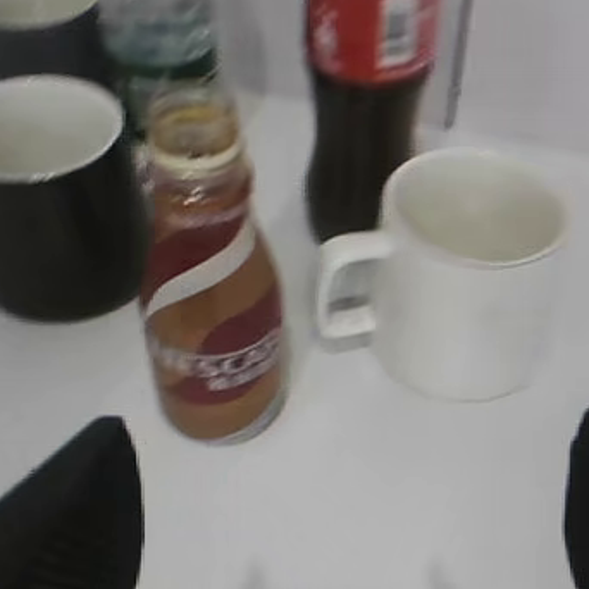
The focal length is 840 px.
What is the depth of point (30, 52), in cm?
43.8
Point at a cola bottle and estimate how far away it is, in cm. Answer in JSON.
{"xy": [367, 68], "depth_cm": 35.3}
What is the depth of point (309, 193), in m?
0.427
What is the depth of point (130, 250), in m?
0.381
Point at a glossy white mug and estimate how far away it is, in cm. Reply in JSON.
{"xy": [472, 274], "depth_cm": 31.4}
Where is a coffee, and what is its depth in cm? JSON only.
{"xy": [210, 291], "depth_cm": 28.1}
